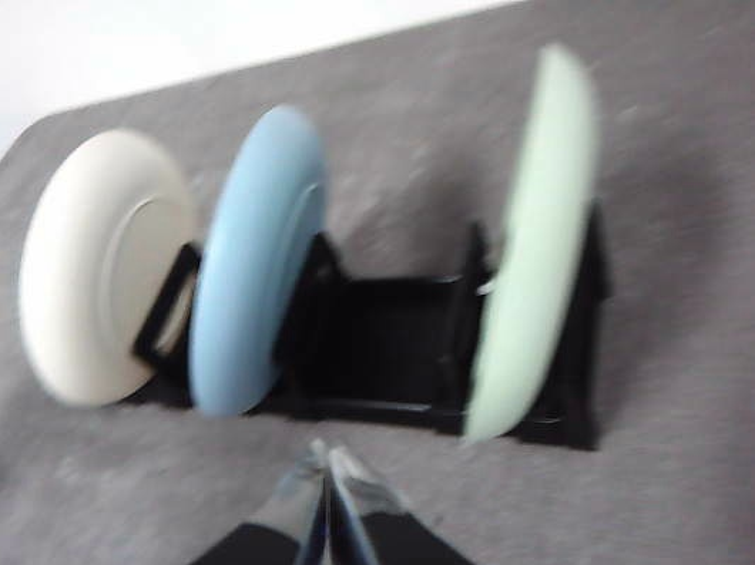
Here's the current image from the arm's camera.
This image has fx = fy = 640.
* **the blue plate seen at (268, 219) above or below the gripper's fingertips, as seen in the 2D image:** Above.
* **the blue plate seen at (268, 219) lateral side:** Left.
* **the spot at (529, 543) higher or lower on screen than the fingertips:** Lower.
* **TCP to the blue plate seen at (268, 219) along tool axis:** 207 mm.
